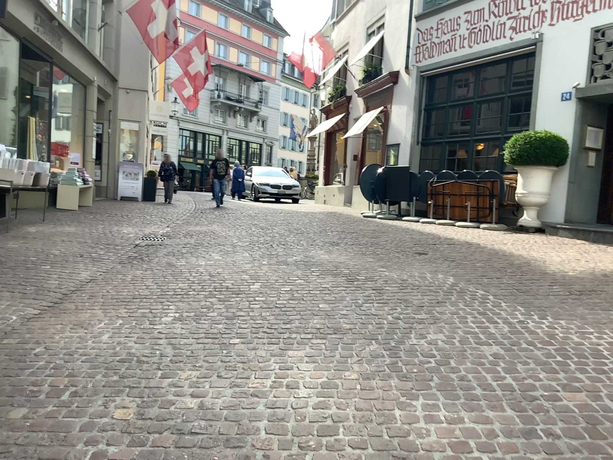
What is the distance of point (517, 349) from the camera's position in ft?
10.6

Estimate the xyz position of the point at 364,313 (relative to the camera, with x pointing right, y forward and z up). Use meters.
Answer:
(0.50, 4.03, -0.67)

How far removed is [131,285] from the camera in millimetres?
4816

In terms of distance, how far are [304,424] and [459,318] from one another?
1.95m

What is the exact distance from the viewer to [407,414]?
8.02 feet

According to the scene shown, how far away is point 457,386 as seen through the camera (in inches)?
108

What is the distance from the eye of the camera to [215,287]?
4.83 meters

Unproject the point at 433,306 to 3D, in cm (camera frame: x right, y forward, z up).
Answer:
(110, 422, -64)

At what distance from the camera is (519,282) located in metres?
4.91

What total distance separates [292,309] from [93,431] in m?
2.06

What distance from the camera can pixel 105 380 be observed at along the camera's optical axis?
2781mm

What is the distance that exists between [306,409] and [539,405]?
46.0 inches

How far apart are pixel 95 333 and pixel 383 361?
198cm

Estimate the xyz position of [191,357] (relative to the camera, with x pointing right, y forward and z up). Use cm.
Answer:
(-68, 311, -78)

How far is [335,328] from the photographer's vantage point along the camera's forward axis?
3662 mm

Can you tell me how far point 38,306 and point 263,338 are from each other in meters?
1.96

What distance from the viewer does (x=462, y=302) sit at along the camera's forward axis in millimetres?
4332

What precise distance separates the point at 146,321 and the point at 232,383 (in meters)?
1.31
